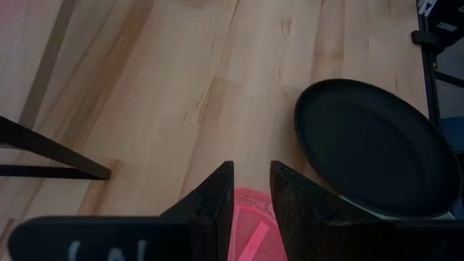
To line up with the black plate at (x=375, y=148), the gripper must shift right.
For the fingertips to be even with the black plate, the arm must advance 17.6 centimetres.
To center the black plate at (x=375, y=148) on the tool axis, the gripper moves 17.0 centimetres right and 6.5 centimetres down.
